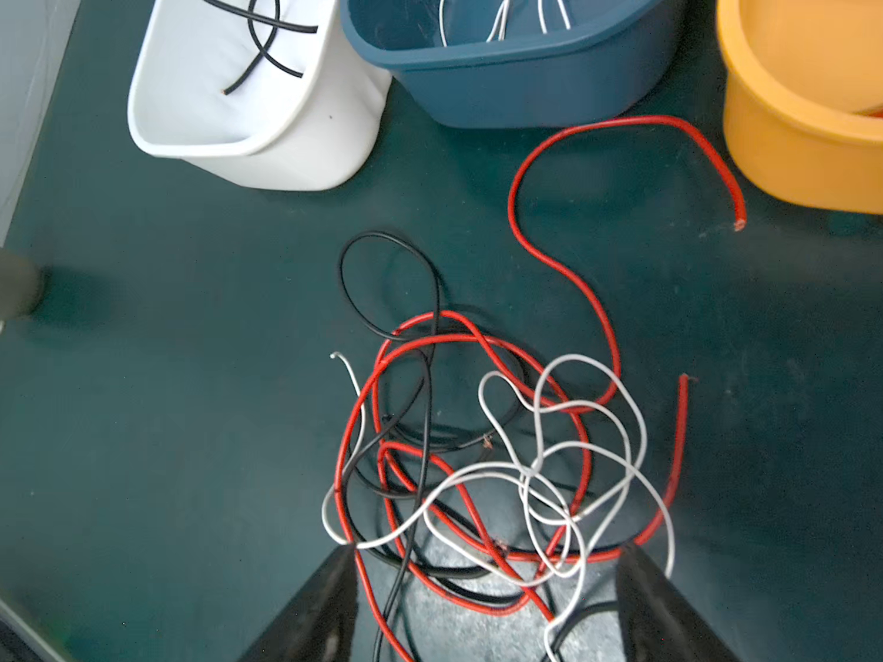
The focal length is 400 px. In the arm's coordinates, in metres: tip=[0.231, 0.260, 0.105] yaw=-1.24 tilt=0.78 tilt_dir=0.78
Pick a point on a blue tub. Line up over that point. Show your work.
Blue tub: at (567, 77)
Spot straight below the gripper: (562, 504)
Error right in the picture ≈ 0.020 m
Error up in the picture ≈ 0.162 m
Picture right, in the arm's axes = (cos(yaw), sin(yaw)) = (cos(-1.24), sin(-1.24)) = (0.325, -0.946)
Picture up, in the arm's axes = (-sin(yaw), cos(yaw)) = (0.946, 0.325)
Move = error right * picture right + error up * picture up = 0.020 * (0.325, -0.946) + 0.162 * (0.946, 0.325) = (0.160, 0.034) m
Goal = tip + move = (0.231, 0.260) + (0.160, 0.034) = (0.391, 0.294) m
Distance to move = sqrt(0.160^2 + 0.034^2) = 0.164 m
Already lined up (within 0.02 m)? 0.164 >= 0.02, so no
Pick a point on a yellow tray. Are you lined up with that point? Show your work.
Yellow tray: at (821, 60)
Spot straight below the gripper: (562, 504)
Error right in the picture ≈ 0.118 m
Error up in the picture ≈ 0.172 m
Picture right, in the arm's axes = (cos(yaw), sin(yaw)) = (cos(-1.24), sin(-1.24)) = (0.325, -0.946)
Picture up, in the arm's axes = (-sin(yaw), cos(yaw)) = (0.946, 0.325)
Move = error right * picture right + error up * picture up = 0.118 * (0.325, -0.946) + 0.172 * (0.946, 0.325) = (0.201, -0.056) m
Goal = tip + move = (0.231, 0.260) + (0.201, -0.056) = (0.432, 0.204) m
Distance to move = sqrt(0.201^2 + (-0.056)^2) = 0.209 m
Lined up (within 0.02 m)? 0.209 >= 0.02, so no
